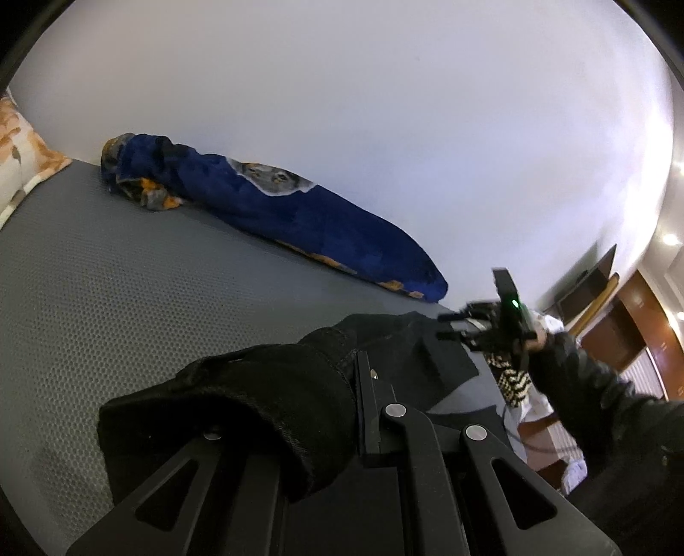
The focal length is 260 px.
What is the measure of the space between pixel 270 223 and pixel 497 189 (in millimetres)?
580

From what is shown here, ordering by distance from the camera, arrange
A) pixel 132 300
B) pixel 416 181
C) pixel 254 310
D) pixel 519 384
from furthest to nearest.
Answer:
pixel 519 384 → pixel 416 181 → pixel 254 310 → pixel 132 300

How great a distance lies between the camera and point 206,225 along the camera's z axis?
1.133ft

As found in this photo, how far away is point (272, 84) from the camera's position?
0.316m

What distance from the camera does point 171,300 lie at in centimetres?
24.0

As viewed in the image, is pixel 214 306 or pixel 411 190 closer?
pixel 214 306

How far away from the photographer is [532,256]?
0.870 m

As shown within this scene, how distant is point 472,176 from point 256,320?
56.4 centimetres

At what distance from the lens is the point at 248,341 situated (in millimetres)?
279

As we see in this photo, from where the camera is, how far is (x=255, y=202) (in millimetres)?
348

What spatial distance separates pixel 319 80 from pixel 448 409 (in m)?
0.629

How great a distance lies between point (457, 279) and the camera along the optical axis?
83.2 cm

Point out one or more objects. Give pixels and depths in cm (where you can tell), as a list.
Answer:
- plain white wall [385, 107]: 38.7 cm
- floral pillow [22, 163]
- rolled blue plush blanket [299, 214]: 38.7 cm

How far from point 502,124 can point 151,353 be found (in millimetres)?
734

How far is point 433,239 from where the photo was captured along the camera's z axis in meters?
0.668

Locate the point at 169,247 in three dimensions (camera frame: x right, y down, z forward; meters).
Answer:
(-0.220, -0.053, 0.275)

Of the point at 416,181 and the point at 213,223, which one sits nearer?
the point at 213,223

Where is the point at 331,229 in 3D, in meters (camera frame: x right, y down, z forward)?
(-0.020, -0.098, 0.426)
